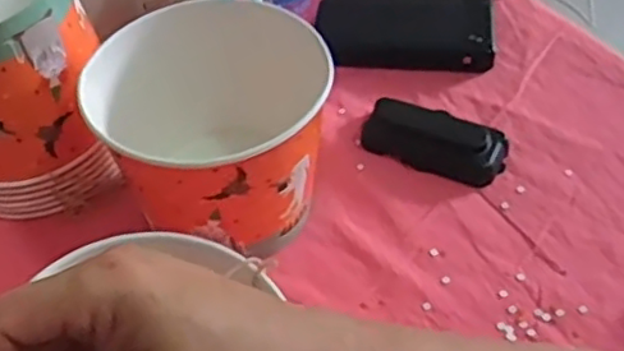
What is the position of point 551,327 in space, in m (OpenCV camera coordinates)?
(0.153, 0.098, 0.530)

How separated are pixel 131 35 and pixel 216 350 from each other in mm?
319

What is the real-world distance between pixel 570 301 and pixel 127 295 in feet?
1.170

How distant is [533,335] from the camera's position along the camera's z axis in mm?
527

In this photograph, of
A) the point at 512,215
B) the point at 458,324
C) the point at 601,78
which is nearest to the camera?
the point at 458,324

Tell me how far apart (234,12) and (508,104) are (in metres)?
0.250

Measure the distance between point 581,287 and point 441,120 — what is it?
0.160 meters

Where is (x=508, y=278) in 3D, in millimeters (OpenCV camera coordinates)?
(132, 70, 553)

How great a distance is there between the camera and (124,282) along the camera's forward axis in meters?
0.280

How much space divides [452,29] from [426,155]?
150mm

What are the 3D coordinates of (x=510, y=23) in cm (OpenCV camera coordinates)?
(17.9, -14.0, 71.9)

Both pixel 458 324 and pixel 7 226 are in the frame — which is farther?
pixel 7 226

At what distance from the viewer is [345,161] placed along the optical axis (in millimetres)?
615

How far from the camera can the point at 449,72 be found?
0.677 m

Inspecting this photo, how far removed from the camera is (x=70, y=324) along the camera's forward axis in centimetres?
27.9

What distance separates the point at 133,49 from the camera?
54.7 centimetres

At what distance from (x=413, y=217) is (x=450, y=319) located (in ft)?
0.279

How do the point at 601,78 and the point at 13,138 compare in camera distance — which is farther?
the point at 601,78

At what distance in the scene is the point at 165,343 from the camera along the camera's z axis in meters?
0.278

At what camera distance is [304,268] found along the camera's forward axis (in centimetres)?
56.2

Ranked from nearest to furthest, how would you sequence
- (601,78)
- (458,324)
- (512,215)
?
(458,324) → (512,215) → (601,78)

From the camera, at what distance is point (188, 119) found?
611mm
